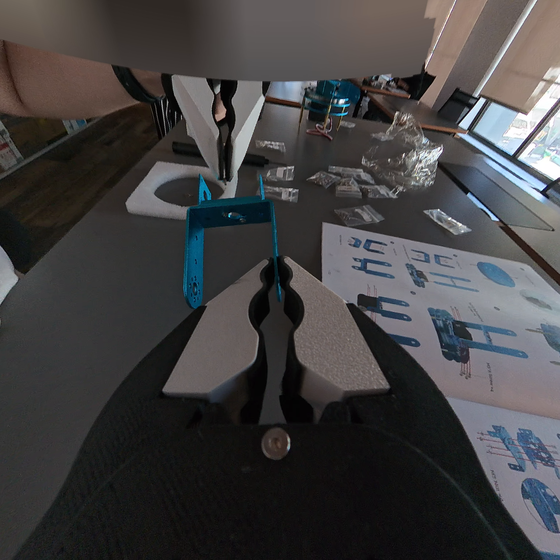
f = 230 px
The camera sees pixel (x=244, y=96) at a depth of 16.1 cm.
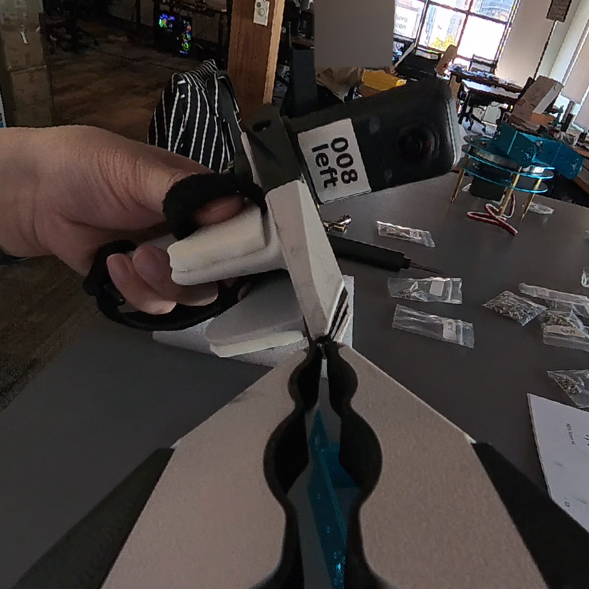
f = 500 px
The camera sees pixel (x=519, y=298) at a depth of 44.6 cm.
